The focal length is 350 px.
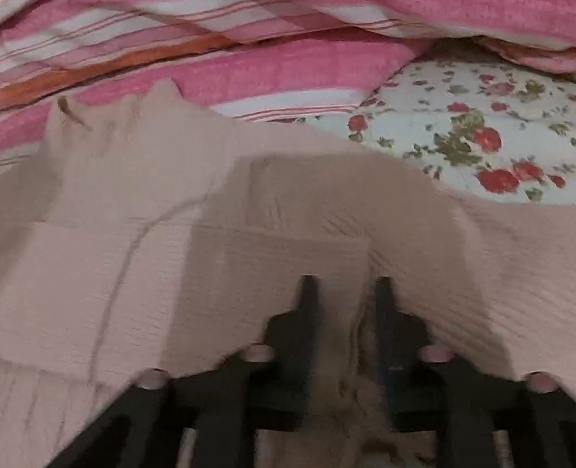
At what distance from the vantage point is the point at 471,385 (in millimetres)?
65

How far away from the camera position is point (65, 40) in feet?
0.82

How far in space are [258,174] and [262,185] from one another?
0.01 m

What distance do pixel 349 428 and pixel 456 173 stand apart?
0.440ft

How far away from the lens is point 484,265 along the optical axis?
111 mm

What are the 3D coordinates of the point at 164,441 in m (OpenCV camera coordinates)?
(-0.028, 0.045, 0.063)

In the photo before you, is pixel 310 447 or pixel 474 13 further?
pixel 474 13

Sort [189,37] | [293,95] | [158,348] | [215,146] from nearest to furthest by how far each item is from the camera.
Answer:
[158,348], [215,146], [293,95], [189,37]

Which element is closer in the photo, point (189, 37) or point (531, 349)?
point (531, 349)

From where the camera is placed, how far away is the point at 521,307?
9.6 centimetres

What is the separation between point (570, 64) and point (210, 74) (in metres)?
0.29

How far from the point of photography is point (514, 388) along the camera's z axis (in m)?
0.06

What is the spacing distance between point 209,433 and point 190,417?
1.4 cm

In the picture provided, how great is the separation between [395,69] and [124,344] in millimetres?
246

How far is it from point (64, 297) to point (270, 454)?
5.07 inches

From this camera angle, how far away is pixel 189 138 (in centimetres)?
20.9

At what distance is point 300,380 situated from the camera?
0.256 ft

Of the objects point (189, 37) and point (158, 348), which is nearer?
point (158, 348)

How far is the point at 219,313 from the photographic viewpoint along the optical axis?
0.432 ft

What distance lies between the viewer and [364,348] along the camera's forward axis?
11.0cm

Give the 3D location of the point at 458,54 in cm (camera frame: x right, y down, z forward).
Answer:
(13.9, -15.0, 23.9)

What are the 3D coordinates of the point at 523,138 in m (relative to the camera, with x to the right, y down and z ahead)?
(0.141, -0.056, 0.169)

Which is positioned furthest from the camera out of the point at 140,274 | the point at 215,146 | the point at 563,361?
the point at 215,146
